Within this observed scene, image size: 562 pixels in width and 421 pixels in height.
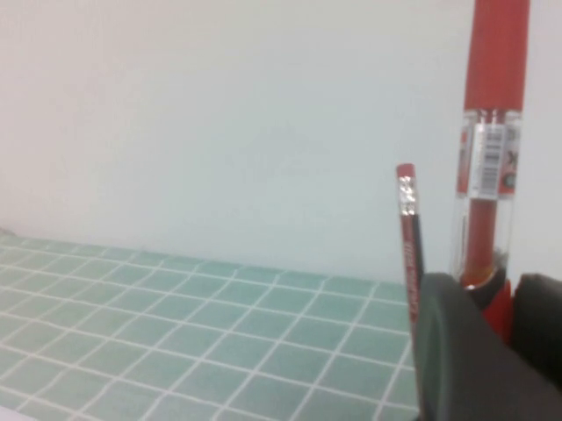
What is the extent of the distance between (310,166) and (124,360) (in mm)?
238

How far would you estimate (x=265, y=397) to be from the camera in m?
0.378

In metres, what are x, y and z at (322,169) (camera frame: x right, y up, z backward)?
(0.045, 0.044, -0.493)

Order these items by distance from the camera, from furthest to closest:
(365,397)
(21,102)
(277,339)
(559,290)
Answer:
1. (21,102)
2. (277,339)
3. (365,397)
4. (559,290)

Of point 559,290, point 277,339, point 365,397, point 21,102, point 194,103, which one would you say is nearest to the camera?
point 559,290

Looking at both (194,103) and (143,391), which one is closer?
(143,391)

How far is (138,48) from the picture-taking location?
0.528 metres

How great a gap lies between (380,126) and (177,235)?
279 mm

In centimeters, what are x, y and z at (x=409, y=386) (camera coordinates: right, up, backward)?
(9.4, -11.8, -36.9)

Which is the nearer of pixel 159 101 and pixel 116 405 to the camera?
pixel 116 405

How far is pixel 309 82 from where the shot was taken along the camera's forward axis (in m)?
0.461

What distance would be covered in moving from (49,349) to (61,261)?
220mm

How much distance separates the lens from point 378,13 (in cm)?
40.9

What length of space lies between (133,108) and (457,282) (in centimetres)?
50.9

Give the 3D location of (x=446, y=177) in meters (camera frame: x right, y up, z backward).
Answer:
(0.144, 0.033, -0.444)

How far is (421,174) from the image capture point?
1.490ft

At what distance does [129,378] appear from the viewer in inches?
16.73

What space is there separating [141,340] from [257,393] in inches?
5.61

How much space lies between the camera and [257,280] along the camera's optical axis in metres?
0.554

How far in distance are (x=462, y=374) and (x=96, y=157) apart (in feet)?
1.986

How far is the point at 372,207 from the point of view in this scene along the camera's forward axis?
0.487 meters

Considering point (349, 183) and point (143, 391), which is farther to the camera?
point (349, 183)

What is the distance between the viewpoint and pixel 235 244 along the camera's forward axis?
1.908 ft
